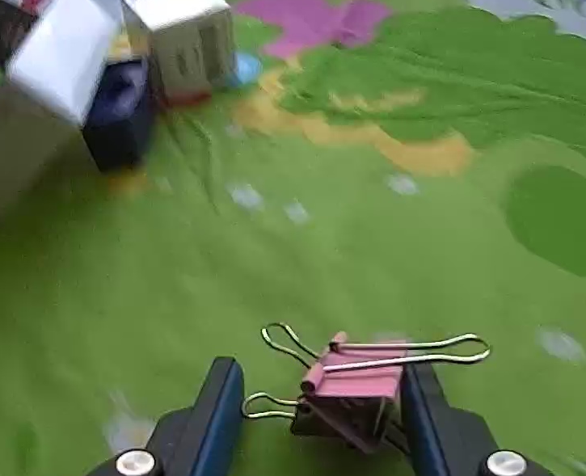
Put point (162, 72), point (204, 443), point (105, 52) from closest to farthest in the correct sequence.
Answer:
point (204, 443)
point (105, 52)
point (162, 72)

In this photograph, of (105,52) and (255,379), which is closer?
(255,379)

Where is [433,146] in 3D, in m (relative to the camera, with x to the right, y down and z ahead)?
(0.056, -0.037, 0.192)

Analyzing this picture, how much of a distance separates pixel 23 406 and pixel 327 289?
10.3cm

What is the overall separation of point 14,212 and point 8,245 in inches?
0.74

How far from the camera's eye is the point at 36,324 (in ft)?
0.497

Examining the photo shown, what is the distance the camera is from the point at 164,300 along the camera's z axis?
6.10 inches

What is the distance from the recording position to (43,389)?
5.32 inches

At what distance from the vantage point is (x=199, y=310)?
15.1 cm

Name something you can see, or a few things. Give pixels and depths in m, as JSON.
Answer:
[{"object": "pink binder clip", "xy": [352, 393], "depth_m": 0.099}]

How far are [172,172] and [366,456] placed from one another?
0.132 m

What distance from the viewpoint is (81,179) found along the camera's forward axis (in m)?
0.199

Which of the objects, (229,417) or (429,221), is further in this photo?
(429,221)

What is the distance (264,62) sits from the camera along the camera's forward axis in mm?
248

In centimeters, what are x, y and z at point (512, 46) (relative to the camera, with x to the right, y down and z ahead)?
(11.2, -9.9, 22.5)

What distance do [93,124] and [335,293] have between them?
4.57 inches

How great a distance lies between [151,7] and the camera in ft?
0.720

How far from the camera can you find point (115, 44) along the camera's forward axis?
0.932ft
